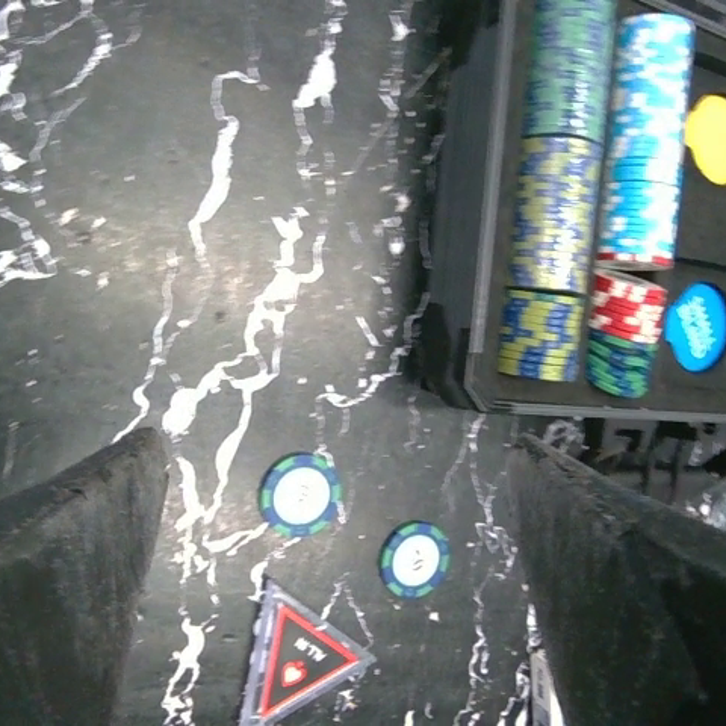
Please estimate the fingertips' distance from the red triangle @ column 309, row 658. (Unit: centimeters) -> 20 centimeters
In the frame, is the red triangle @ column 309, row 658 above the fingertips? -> no
